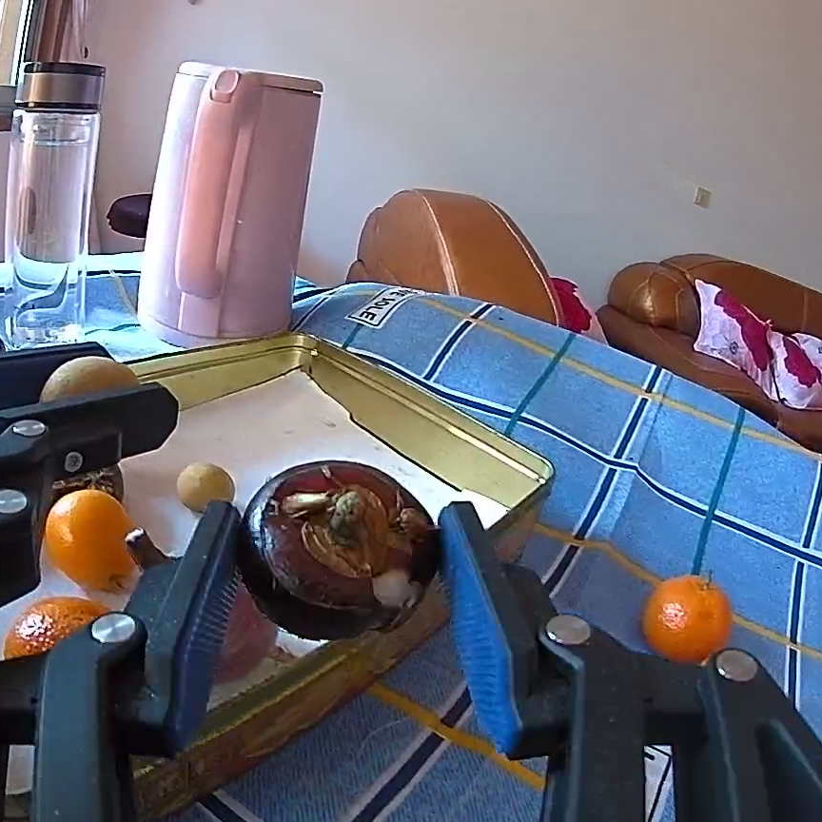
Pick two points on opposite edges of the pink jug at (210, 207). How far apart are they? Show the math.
True size ≈ 12.6 cm
Edges: (152, 199), (303, 221)
Size in the image = √((303 - 152)² + (221 - 199)²) = 153 px
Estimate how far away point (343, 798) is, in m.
0.151
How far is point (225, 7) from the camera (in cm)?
212.7
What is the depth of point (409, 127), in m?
2.344
